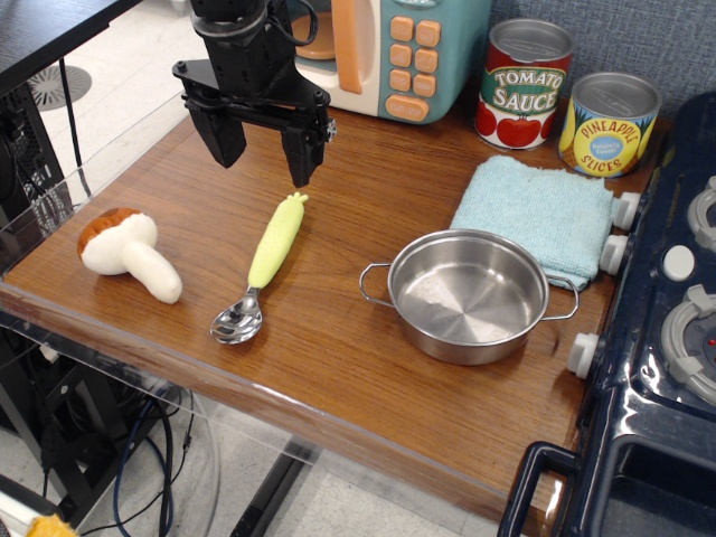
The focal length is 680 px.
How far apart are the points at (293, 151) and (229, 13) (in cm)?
8.6
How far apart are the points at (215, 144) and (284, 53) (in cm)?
7.6
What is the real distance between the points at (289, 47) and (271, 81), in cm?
2.5
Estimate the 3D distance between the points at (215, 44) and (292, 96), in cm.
4.9
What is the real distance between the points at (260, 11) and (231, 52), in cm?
2.6
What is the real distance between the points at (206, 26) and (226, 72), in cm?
3.1
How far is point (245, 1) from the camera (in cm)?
33.9
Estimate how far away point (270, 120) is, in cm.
40.1
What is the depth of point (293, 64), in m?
0.40
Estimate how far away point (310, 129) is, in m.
0.39
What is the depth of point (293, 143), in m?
0.39
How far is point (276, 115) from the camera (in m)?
0.40
